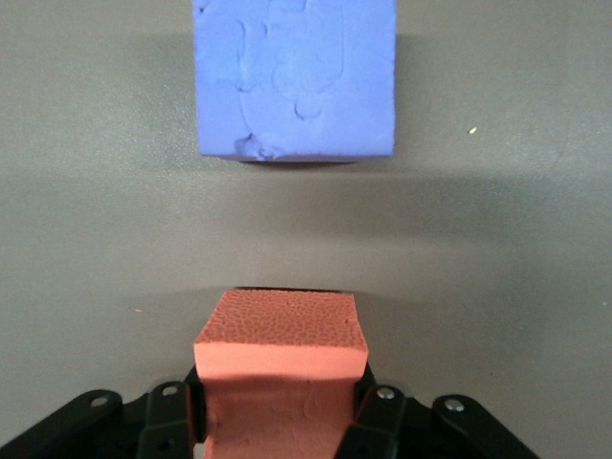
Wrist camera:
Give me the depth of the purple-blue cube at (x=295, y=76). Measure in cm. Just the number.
10.9
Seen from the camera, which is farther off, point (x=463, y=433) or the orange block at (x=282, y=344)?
orange block at (x=282, y=344)
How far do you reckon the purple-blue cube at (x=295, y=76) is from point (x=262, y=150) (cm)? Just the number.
2.3
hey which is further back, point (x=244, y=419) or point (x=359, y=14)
point (x=244, y=419)
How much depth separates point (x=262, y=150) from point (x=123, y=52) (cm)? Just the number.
5.0
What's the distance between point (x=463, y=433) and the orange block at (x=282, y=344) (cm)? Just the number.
5.8
